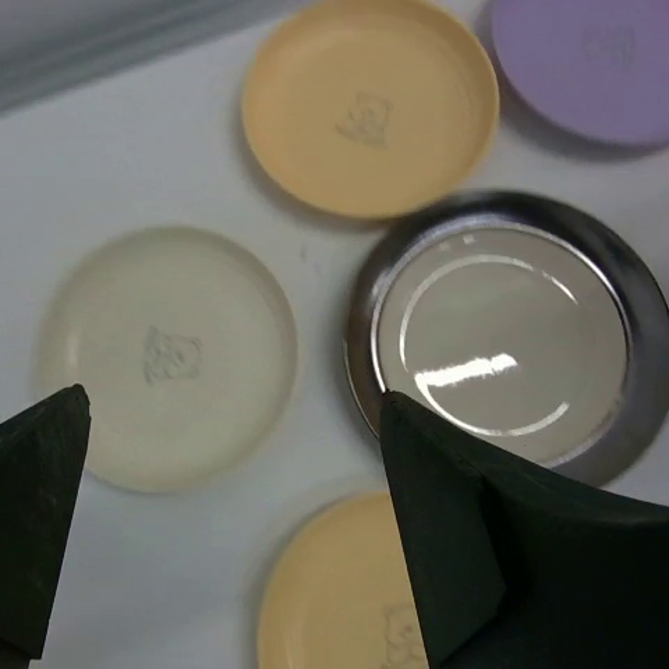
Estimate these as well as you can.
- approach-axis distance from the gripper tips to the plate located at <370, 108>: 34.7 centimetres.
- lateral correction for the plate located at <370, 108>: Right.
